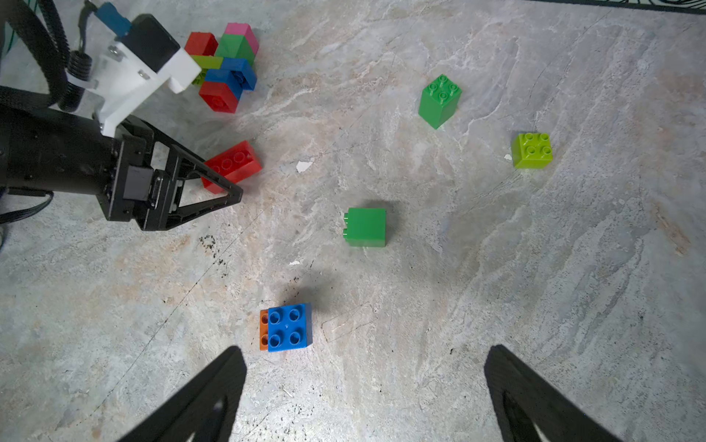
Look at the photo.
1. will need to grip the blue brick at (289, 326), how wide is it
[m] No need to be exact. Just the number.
0.04
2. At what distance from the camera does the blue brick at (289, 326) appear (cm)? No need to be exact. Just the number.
20
